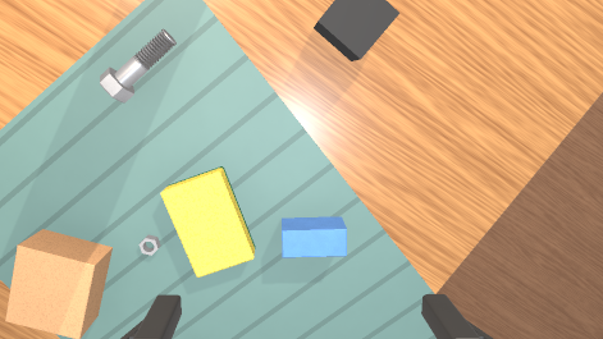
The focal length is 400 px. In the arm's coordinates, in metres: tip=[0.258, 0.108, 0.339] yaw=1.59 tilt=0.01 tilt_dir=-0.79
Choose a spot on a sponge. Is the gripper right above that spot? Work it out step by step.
Sponge: at (209, 221)
Spot straight below the gripper: (288, 160)
Offset right in the picture ≈ -0.084 m
Offset up in the picture ≈ -0.060 m
Picture right, in the arm's axes = (cos(yaw), sin(yaw)) = (cos(1.59), sin(1.59)) = (-0.019, 1.000)
Picture up, in the arm's axes = (-sin(yaw), cos(yaw)) = (-1.000, -0.019)
Move = offset right · picture right + offset up · picture up = -0.084 · (-0.019, 1.000) + (-0.060) · (-1.000, -0.019) = (0.062, -0.083) m
Target = tip + move = (0.258, 0.108) + (0.062, -0.083) = (0.320, 0.025) m
Distance to move = √(0.062² + (-0.083)²) = 0.104 m
Lined up (within 0.02 m)? 0.104 ≥ 0.02, so no
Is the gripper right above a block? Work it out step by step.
Block: at (314, 237)
Spot straight below the gripper: (288, 160)
Offset right in the picture ≈ 0.027 m
Offset up in the picture ≈ -0.074 m
Picture right, in the arm's axes = (cos(yaw), sin(yaw)) = (cos(1.59), sin(1.59)) = (-0.019, 1.000)
Picture up, in the arm's axes = (-sin(yaw), cos(yaw)) = (-1.000, -0.019)
Move = offset right · picture right + offset up · picture up = 0.027 · (-0.019, 1.000) + (-0.074) · (-1.000, -0.019) = (0.073, 0.028) m
Target = tip + move = (0.258, 0.108) + (0.073, 0.028) = (0.331, 0.136) m
Distance to move = √(0.073² + 0.028²) = 0.078 m
Lined up (within 0.02 m)? 0.078 ≥ 0.02, so no
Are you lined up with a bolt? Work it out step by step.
Bolt: at (136, 68)
Spot straight below the gripper: (288, 160)
Offset right in the picture ≈ -0.152 m
Offset up in the picture ≈ 0.098 m
Picture right, in the arm's axes = (cos(yaw), sin(yaw)) = (cos(1.59), sin(1.59)) = (-0.019, 1.000)
Picture up, in the arm's axes = (-sin(yaw), cos(yaw)) = (-1.000, -0.019)
Move = offset right · picture right + offset up · picture up = -0.152 · (-0.019, 1.000) + 0.098 · (-1.000, -0.019) = (-0.095, -0.154) m
Target = tip + move = (0.258, 0.108) + (-0.095, -0.154) = (0.163, -0.046) m
Distance to move = √((-0.095)² + (-0.154)²) = 0.181 m
Lined up (within 0.02 m)? 0.181 ≥ 0.02, so no
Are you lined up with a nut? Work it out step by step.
Nut: at (146, 248)
Spot straight below the gripper: (288, 160)
Offset right in the picture ≈ -0.162 m
Offset up in the picture ≈ -0.102 m
Picture right, in the arm's axes = (cos(yaw), sin(yaw)) = (cos(1.59), sin(1.59)) = (-0.019, 1.000)
Picture up, in the arm's axes = (-sin(yaw), cos(yaw)) = (-1.000, -0.019)
Move = offset right · picture right + offset up · picture up = -0.162 · (-0.019, 1.000) + (-0.102) · (-1.000, -0.019) = (0.105, -0.160) m
Target = tip + move = (0.258, 0.108) + (0.105, -0.160) = (0.363, -0.052) m
Distance to move = √(0.105² + (-0.160)²) = 0.191 m
Lined up (within 0.02 m)? 0.191 ≥ 0.02, so no
